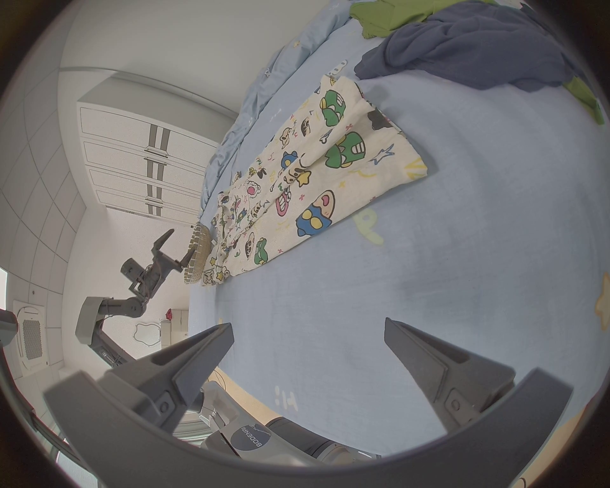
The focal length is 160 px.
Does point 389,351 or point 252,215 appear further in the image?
point 252,215

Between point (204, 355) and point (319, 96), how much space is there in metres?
0.382

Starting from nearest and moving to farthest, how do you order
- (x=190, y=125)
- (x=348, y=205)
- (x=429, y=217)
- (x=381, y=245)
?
(x=429, y=217) < (x=381, y=245) < (x=348, y=205) < (x=190, y=125)

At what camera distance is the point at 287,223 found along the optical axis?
0.701ft

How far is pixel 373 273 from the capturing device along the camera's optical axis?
12.8 centimetres

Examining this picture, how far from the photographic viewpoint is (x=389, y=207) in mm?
127

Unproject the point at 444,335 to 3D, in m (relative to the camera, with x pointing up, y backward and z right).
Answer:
(-0.060, -0.078, 0.092)

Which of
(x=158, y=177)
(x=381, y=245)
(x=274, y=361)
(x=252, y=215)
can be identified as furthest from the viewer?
(x=158, y=177)

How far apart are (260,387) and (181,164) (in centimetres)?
179.8

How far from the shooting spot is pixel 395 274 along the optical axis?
0.114 metres

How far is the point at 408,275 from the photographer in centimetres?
10.6

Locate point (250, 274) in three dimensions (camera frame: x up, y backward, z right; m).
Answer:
(-0.054, -0.295, -0.101)

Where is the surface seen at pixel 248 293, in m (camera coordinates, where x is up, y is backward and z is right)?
(-0.089, -0.285, -0.101)

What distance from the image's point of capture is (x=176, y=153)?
1118 millimetres

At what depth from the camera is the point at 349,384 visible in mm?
117

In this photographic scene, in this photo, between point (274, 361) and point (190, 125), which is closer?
point (274, 361)

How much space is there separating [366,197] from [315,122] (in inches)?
6.07

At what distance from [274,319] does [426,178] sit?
235mm

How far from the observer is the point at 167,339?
6.803 feet

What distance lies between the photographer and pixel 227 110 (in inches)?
49.75

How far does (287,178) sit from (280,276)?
131 mm

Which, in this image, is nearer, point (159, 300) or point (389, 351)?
point (389, 351)

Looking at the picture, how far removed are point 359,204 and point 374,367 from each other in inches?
5.50
